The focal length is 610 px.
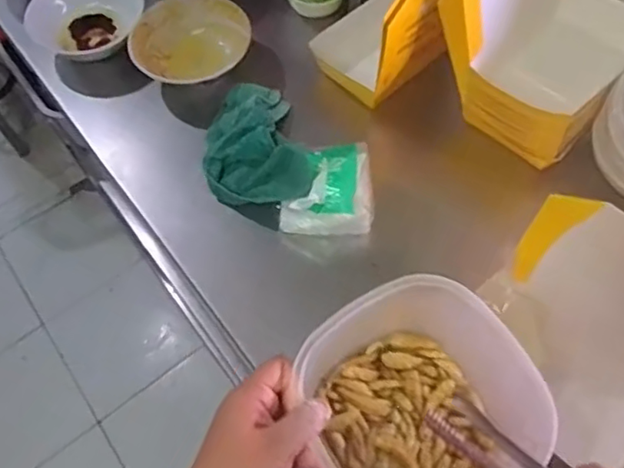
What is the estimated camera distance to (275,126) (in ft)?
2.425

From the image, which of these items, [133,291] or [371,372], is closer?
[371,372]

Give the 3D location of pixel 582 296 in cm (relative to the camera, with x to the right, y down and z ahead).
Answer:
(25.6, 5.8, 59.1)

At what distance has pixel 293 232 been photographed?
2.254 ft

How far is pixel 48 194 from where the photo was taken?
66.28 inches

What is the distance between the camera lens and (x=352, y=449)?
529 mm

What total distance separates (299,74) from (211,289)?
0.646 meters

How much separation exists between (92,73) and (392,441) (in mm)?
616

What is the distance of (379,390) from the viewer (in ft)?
1.804

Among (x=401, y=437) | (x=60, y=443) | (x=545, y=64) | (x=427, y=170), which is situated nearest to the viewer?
(x=401, y=437)

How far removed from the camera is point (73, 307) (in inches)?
60.73

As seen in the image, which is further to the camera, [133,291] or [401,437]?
[133,291]

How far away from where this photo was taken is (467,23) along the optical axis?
0.653 metres

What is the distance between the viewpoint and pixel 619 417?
1.936 feet

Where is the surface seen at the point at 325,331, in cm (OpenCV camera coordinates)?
(1.0, 7.2, 46.4)

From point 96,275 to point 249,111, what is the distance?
0.994 metres

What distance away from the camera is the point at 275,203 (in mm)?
689

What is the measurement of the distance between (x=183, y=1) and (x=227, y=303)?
0.771 metres

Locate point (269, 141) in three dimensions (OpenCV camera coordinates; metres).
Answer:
(-0.050, -0.108, 0.699)

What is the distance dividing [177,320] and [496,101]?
1.023 m

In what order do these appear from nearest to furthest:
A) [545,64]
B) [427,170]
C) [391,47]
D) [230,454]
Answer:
1. [230,454]
2. [391,47]
3. [545,64]
4. [427,170]

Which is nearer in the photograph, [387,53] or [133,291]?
[387,53]

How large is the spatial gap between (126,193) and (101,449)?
595mm
